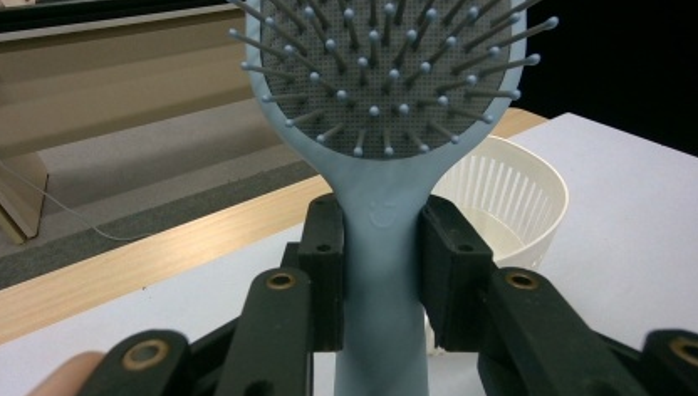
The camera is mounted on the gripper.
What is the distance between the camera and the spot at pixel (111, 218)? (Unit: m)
1.481 m
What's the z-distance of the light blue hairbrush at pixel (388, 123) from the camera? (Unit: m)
0.084 m
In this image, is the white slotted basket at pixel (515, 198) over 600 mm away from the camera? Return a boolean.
False
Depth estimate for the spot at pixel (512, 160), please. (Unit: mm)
287 mm
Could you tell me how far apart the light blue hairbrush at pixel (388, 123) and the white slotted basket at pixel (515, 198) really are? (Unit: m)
0.243 m
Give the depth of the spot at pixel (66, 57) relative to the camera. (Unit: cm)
116.5 cm
